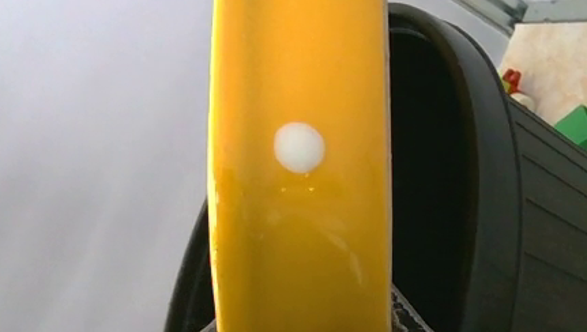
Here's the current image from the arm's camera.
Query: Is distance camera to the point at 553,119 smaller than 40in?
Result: yes
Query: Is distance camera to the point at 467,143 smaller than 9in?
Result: yes
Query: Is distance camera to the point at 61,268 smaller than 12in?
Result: no
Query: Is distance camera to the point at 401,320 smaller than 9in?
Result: yes
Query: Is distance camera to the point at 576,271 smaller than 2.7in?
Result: no
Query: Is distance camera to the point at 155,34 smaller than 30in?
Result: yes
